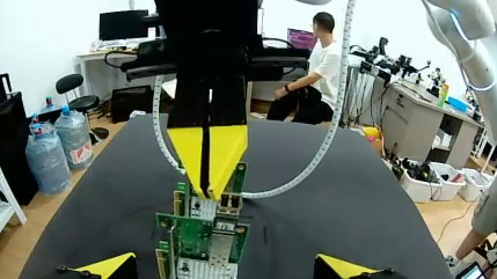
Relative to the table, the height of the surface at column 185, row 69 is 9 in.
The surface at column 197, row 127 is 8 in above the table.
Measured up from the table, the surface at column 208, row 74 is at 9 in.
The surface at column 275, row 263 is 0 in above the table.
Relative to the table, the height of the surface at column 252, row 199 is 0 in.
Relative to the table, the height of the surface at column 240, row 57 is 10 in.
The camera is 11 in above the table.
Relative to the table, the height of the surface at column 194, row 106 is 9 in.
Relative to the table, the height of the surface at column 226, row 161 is 8 in.
